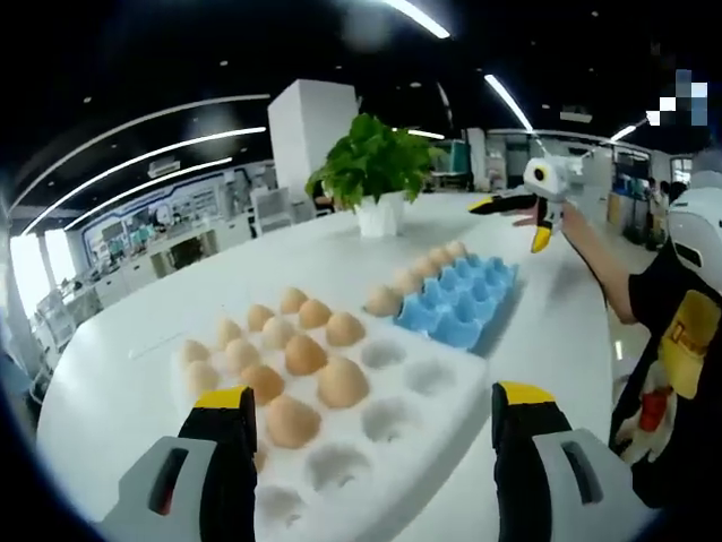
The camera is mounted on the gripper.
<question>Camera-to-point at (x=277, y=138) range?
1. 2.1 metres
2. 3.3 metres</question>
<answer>2</answer>
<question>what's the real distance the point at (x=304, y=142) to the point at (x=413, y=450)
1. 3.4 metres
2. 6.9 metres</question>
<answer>1</answer>
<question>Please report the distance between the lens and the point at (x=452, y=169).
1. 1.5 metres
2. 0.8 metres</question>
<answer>1</answer>
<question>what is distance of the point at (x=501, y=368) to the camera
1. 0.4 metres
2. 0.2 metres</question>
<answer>2</answer>
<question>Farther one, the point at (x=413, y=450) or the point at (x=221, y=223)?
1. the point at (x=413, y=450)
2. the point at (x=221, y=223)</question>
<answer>2</answer>
